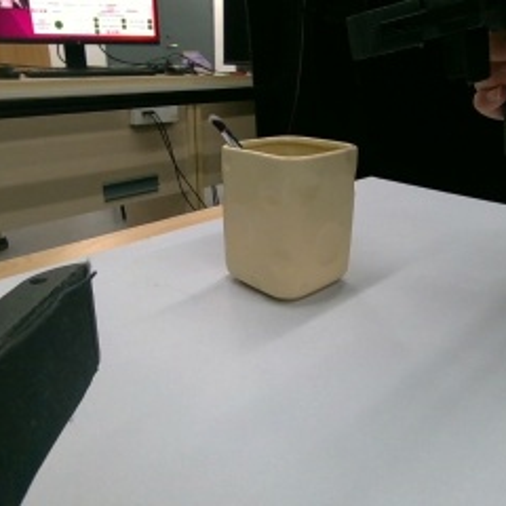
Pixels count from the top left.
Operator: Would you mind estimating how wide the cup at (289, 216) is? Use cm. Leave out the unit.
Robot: 9.7
